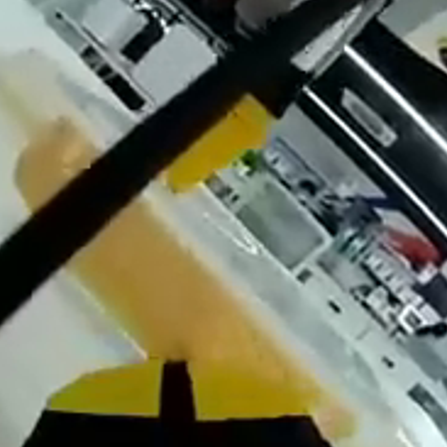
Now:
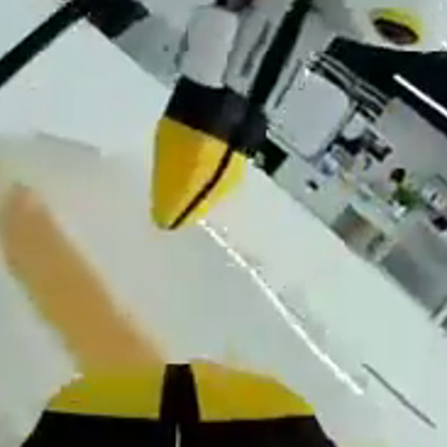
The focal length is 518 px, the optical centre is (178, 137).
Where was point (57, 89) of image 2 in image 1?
out of view
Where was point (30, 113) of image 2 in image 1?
out of view
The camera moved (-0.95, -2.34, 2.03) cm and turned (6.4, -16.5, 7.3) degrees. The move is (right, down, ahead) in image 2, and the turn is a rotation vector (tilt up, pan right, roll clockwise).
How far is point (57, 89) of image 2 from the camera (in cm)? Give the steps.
Same point in image 1: out of view, so can't triangulate
Depth ≈ 61.1 cm
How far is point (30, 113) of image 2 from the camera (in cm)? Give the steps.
Same point in image 1: out of view, so can't triangulate
Depth ≈ 46.8 cm
